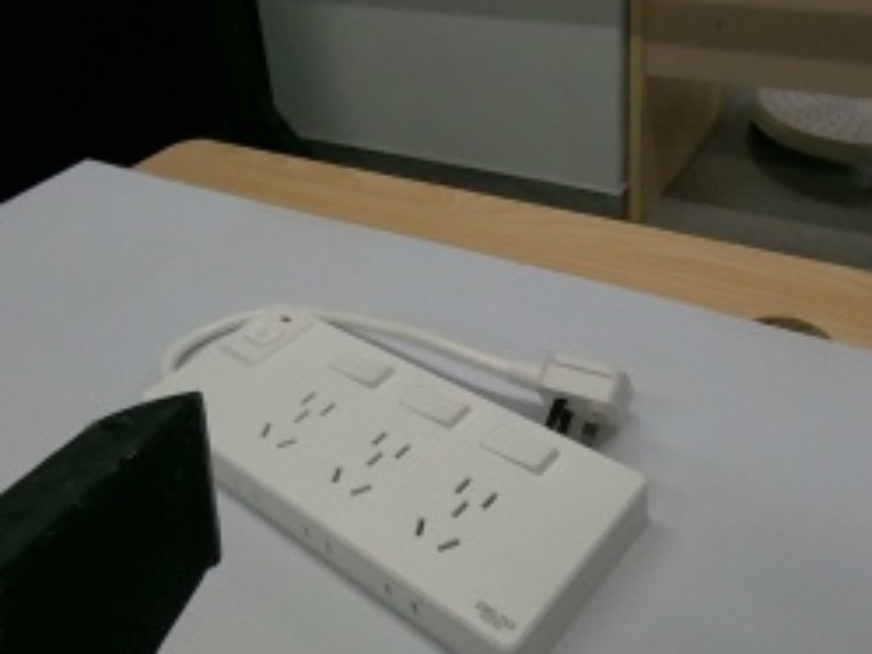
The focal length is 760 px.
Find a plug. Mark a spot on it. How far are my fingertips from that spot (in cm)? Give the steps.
Where the fingertips would meet: pixel (556, 411), depth: about 11.2 cm
Plug: pixel (583, 386), depth: about 30.9 cm
Forward = object depth - fingertip depth = 30.9 - 11.2 = 19.7 cm
Right of the fingertips: about 2.6 cm
Down from the fingertips: about 0.2 cm
Total distance = sqrt(forward^2 + right^2 + down^2) = sqrt(19.7^2 + 2.6^2 + 0.2^2) = 19.9 cm
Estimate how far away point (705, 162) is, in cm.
185.4
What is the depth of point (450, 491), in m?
0.283
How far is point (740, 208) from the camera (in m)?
1.679
